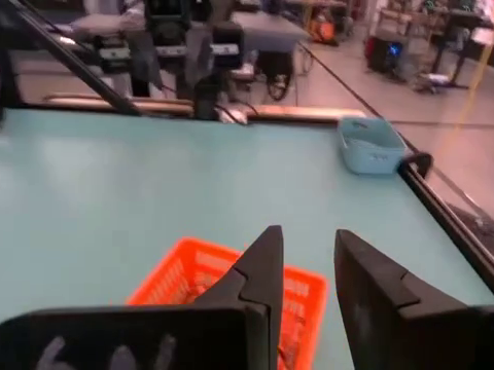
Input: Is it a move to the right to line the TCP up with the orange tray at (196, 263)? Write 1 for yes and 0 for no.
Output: 0
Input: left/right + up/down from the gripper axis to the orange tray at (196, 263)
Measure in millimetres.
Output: left 93; down 136
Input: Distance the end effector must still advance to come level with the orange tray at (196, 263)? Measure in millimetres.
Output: 196
